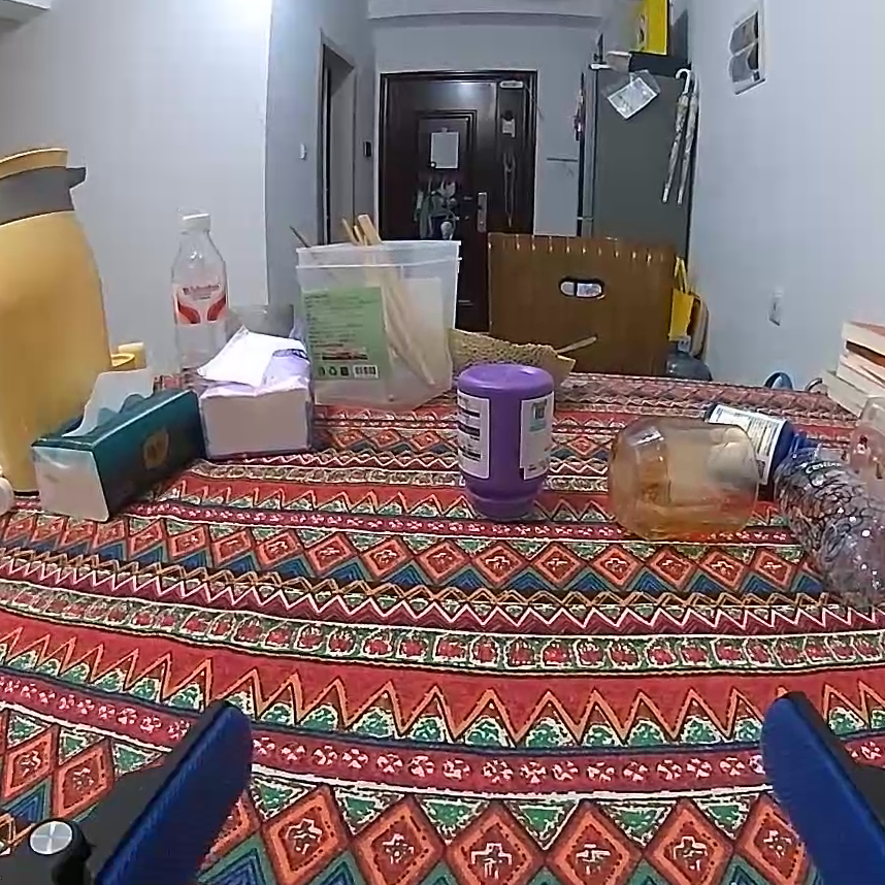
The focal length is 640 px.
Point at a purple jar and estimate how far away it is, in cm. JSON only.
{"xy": [506, 401], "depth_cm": 38.7}
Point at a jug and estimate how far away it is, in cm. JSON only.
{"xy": [36, 327], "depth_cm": 41.2}
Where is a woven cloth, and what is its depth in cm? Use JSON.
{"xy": [506, 858], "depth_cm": 20.5}
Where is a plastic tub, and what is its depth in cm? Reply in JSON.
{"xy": [381, 346], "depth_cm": 61.8}
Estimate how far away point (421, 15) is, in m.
3.530
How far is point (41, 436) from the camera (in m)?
0.445
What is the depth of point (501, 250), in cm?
122.1
